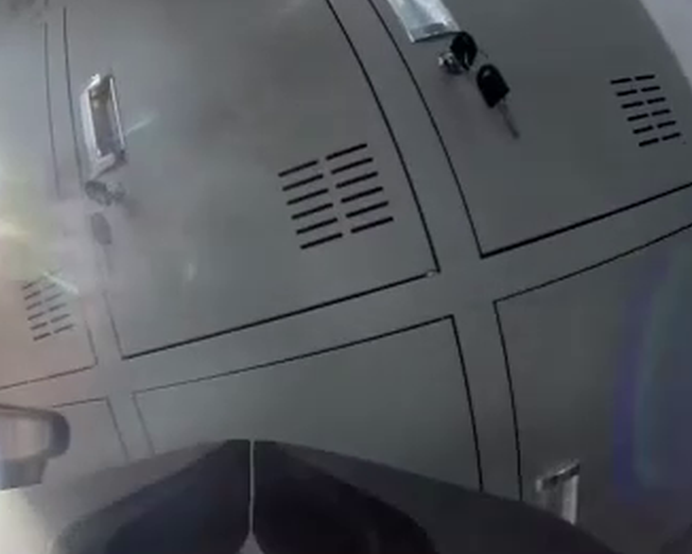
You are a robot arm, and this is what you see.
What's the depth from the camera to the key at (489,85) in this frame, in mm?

Estimated at 196 mm.

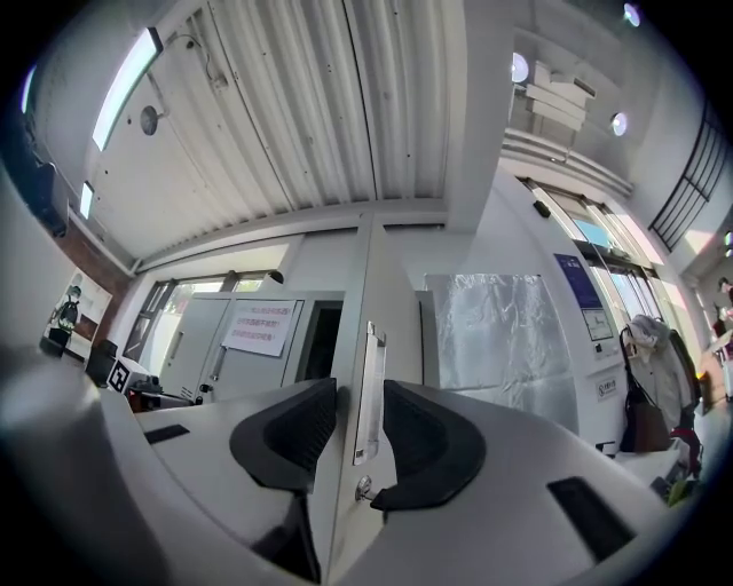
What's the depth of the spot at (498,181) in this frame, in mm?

Estimated at 1517 mm.

